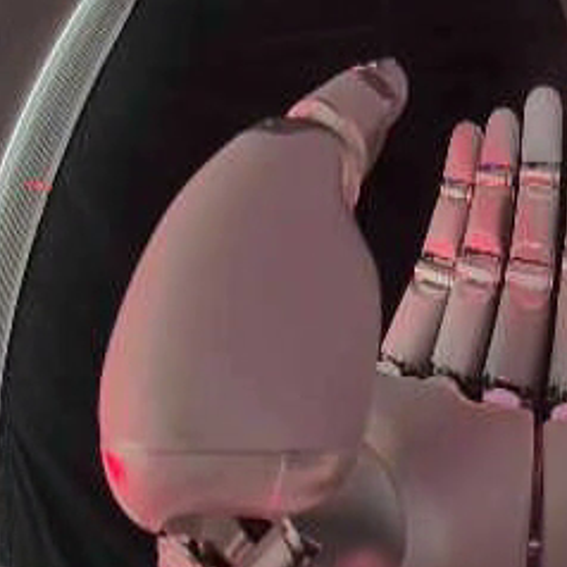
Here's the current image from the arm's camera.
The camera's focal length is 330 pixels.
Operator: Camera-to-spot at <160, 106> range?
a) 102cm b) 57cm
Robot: a
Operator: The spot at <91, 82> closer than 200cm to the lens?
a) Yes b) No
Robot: a
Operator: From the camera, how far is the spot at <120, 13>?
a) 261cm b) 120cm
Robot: b
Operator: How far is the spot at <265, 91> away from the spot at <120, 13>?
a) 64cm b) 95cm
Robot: b
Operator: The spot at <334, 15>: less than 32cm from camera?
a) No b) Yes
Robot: a
